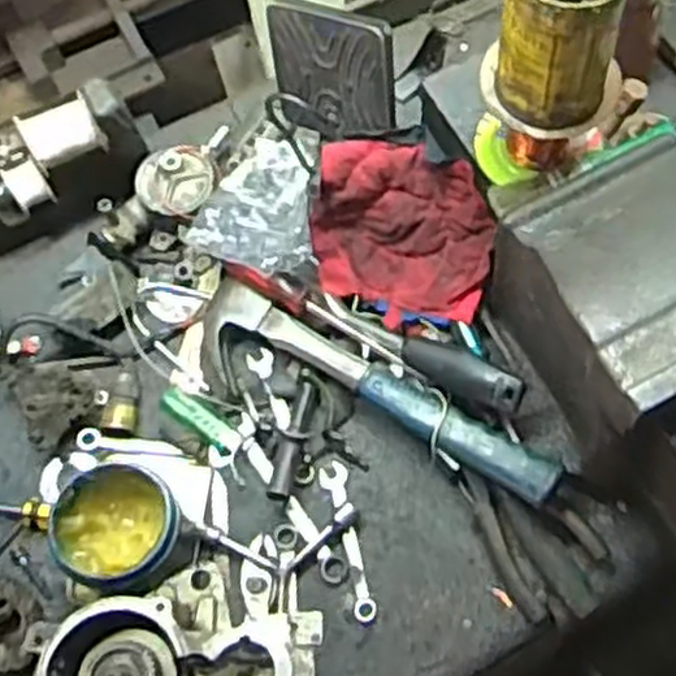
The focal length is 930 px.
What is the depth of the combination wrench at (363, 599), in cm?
74.0
